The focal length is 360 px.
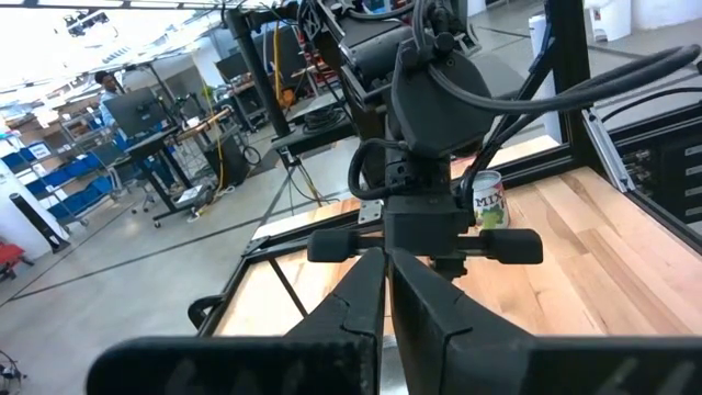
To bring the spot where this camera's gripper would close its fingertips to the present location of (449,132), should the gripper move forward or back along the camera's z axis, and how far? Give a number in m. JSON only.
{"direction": "forward", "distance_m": 0.124}

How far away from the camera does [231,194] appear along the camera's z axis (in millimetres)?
4440

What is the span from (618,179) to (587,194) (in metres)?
0.049

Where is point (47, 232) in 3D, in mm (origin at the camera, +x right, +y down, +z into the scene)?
(-4290, 435, 4921)

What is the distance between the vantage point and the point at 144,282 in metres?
3.195

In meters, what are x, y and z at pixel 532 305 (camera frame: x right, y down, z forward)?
(0.227, 0.133, 0.450)

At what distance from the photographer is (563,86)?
0.594 metres

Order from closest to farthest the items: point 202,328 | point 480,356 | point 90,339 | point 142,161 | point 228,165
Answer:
1. point 480,356
2. point 202,328
3. point 90,339
4. point 142,161
5. point 228,165

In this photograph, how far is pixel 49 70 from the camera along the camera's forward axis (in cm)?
464.2

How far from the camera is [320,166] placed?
12.890ft

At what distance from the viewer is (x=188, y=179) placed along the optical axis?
4791mm

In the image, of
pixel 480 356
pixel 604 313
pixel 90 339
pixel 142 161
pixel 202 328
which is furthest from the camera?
pixel 142 161

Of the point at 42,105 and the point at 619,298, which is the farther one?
the point at 42,105

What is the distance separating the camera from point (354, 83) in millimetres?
323

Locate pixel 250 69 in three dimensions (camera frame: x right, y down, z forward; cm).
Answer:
(-32.6, -41.2, 111.3)

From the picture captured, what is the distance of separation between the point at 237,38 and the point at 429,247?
3.461 feet

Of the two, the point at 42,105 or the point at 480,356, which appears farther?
the point at 42,105

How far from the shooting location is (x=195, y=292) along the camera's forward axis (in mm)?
2685

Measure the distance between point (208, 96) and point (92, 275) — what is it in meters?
2.738

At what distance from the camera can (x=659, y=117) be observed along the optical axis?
0.673 m

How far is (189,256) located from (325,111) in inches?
107.44

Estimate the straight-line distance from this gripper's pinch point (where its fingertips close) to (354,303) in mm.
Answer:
42

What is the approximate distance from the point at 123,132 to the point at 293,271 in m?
4.033

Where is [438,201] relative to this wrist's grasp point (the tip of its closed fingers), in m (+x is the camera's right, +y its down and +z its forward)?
(0.054, -0.019, 0.161)

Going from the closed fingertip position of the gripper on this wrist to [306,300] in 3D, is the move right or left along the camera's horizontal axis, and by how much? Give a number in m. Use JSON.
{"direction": "left", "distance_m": 0.096}

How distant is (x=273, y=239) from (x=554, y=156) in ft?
2.106

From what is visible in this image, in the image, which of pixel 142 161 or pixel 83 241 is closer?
pixel 142 161
